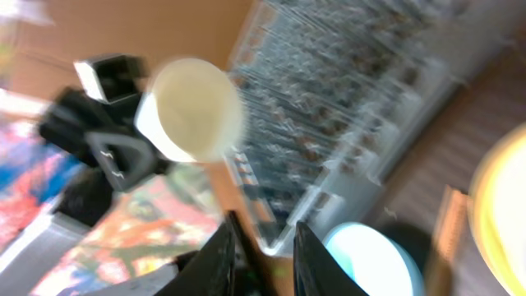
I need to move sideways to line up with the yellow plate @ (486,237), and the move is 8.1 in to the right.
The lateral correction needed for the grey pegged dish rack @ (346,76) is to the right.
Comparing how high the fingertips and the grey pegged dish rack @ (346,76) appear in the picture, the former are lower.
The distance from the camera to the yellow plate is 9.5 in.
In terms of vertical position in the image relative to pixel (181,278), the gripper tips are further up.
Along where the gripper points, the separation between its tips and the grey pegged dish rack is 15.2 in.
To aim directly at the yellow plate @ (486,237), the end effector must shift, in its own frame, down.
